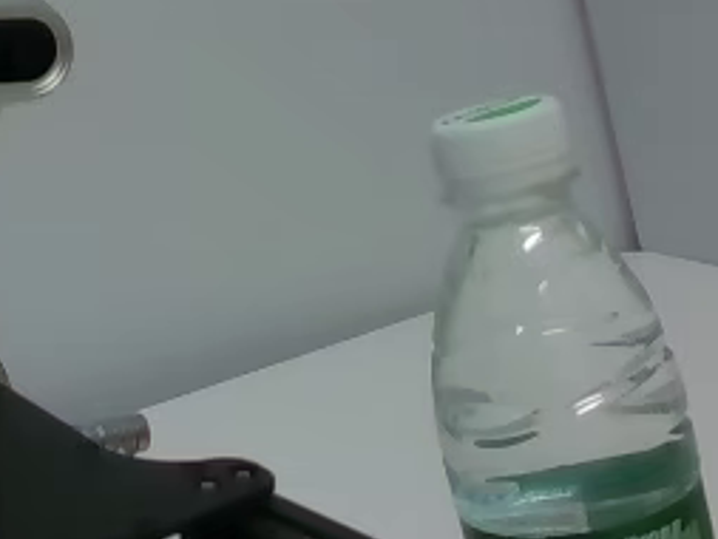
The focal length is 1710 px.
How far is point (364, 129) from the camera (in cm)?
90.6
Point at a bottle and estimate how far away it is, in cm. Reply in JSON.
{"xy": [571, 460], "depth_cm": 39.5}
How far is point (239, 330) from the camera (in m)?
0.907
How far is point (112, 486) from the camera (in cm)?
33.5
